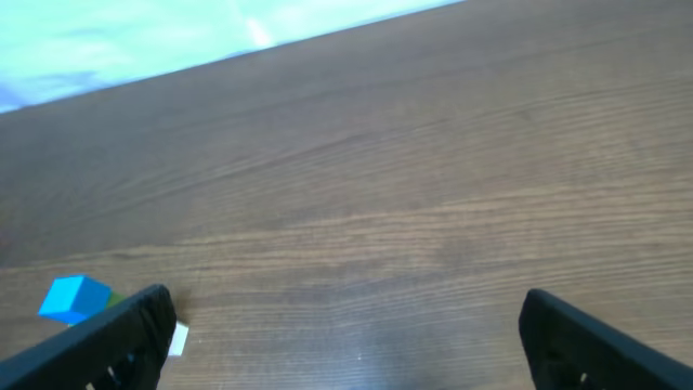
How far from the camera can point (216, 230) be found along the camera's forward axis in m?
0.42

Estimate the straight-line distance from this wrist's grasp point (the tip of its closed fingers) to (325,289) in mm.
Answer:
247

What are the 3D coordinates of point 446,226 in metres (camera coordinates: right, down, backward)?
(0.099, 0.027, -0.347)

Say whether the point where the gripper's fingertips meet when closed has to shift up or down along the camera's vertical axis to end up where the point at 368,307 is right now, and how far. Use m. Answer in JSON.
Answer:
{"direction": "down", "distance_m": 0.067}

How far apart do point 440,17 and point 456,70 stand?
0.441 feet

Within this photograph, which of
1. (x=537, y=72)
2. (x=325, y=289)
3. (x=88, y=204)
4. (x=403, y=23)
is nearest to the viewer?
(x=325, y=289)

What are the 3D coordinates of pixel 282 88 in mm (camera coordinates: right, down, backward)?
(-97, -170, -545)

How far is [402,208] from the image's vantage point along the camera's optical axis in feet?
1.22

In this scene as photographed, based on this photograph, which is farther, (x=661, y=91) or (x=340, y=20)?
(x=340, y=20)

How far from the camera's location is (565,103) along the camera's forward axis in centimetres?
39.6

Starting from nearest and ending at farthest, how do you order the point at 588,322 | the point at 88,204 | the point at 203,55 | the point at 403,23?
1. the point at 588,322
2. the point at 88,204
3. the point at 403,23
4. the point at 203,55

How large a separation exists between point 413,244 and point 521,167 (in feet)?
0.46

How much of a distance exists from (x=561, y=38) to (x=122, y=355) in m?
0.56

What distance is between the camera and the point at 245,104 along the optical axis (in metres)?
0.55

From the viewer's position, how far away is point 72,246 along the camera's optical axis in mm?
463

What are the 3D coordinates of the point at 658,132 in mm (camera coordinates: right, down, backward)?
(311, -66, -349)

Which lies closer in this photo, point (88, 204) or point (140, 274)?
point (140, 274)

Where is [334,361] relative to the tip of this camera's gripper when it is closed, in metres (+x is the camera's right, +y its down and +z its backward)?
(-0.009, 0.107, -0.201)

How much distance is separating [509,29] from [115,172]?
60.9 centimetres

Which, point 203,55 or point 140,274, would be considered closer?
point 140,274

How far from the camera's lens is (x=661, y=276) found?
0.28m

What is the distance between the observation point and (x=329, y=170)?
16.79 inches

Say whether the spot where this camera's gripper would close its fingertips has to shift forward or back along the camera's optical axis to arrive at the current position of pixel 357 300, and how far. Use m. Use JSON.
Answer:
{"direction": "forward", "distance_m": 0.226}

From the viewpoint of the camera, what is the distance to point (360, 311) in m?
0.32

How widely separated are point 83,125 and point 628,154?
0.80 metres

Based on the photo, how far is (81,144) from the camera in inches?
23.40

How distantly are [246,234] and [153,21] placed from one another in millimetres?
440
